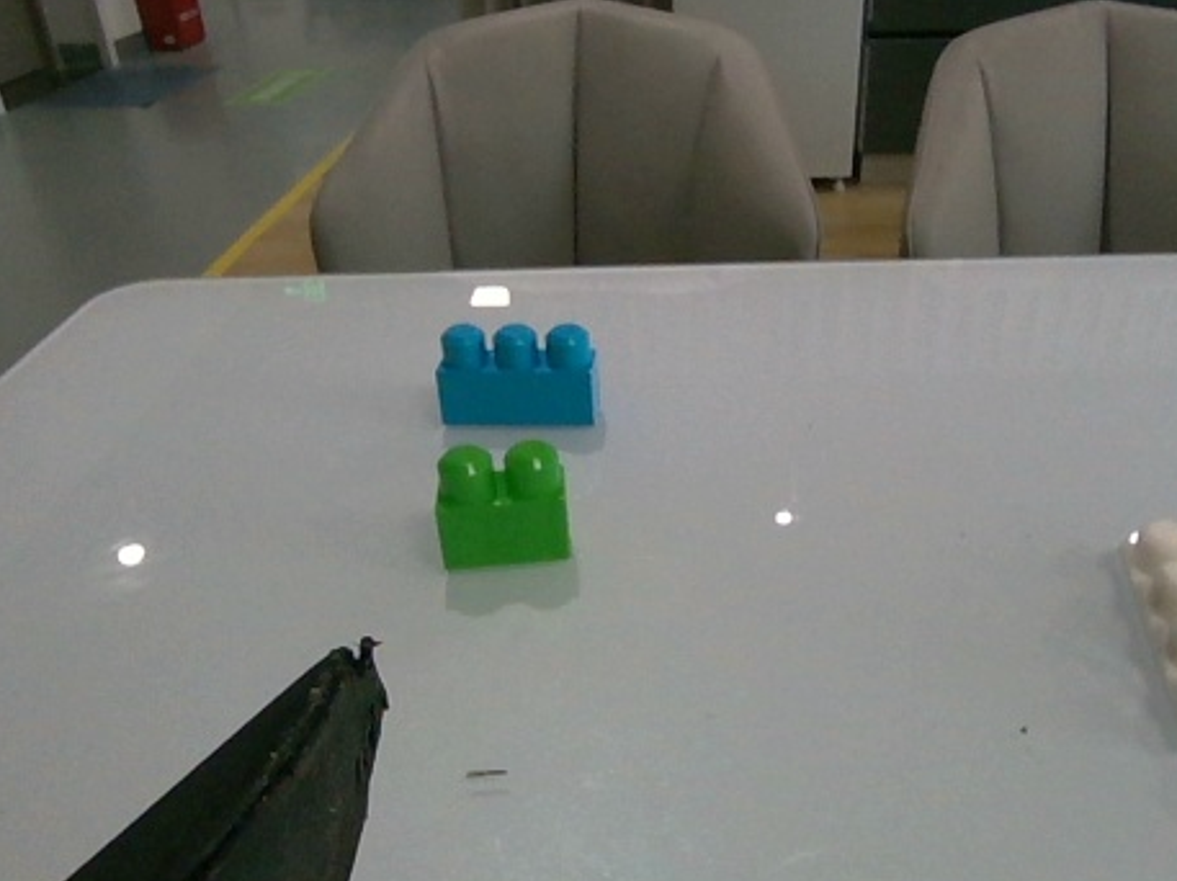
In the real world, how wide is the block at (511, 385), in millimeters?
61 mm
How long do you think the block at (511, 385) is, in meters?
0.096 m
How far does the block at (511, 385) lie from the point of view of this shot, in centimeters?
62.2 cm
